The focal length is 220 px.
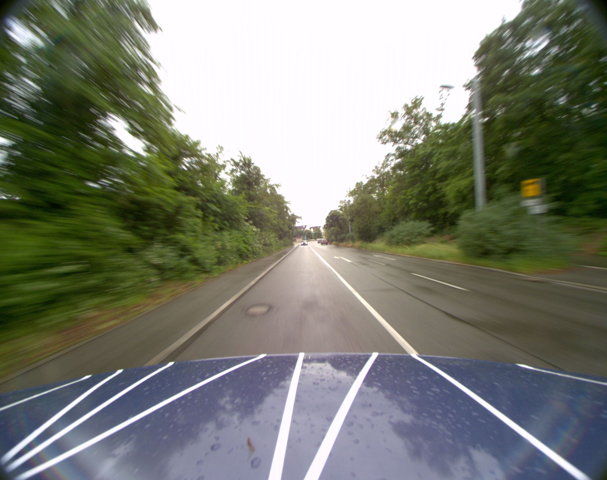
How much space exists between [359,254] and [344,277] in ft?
33.2

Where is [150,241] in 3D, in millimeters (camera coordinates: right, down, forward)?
(-5690, 50, 8080)

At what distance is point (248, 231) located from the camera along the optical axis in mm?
15426

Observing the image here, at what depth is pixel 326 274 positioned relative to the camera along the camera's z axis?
9319 mm

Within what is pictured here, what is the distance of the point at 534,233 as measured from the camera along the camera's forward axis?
7.86 metres

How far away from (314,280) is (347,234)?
109ft

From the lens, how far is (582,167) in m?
12.3

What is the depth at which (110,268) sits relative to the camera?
5.50m

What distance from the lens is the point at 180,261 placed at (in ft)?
27.5

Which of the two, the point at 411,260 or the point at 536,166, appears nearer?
the point at 411,260

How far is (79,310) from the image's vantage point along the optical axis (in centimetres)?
447

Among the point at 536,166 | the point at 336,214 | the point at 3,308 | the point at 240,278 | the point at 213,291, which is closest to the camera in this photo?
the point at 3,308

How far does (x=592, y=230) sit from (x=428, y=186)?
49.2 feet

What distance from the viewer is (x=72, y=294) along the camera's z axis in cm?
403

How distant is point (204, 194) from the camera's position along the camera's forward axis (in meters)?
12.6

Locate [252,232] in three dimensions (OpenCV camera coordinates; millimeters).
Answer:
(-4319, -632, 18266)

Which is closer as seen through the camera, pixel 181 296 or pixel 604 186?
pixel 181 296

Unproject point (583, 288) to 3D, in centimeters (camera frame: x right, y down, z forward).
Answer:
(714, 125, 555)

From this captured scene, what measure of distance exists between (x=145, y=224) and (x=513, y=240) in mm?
13010

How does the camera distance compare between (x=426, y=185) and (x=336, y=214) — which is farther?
(x=336, y=214)

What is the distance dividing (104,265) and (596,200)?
2482 cm

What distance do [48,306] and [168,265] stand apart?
314 cm

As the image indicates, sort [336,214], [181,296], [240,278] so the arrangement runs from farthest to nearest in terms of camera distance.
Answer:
[336,214] > [240,278] > [181,296]
